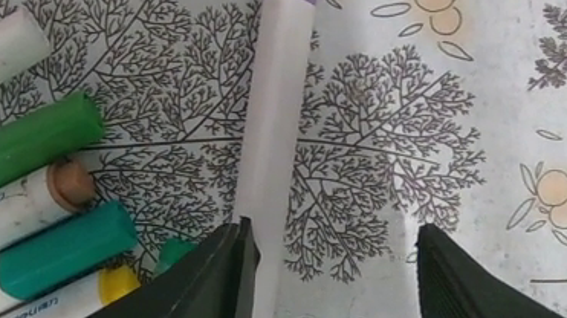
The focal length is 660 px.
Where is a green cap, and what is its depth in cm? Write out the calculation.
Position in the image: (60, 126)
Edges: (20, 118), (42, 165)
Size in the image = √((42 - 20)² + (165 - 118)²) = 52 px
Actual size ≈ 1.2 cm
Depth = focal length × actual size / size in the image = 660 × 1.2 / 52 = 15.2 cm
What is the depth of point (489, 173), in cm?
17.1
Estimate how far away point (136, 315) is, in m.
0.09
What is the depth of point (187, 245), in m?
0.16
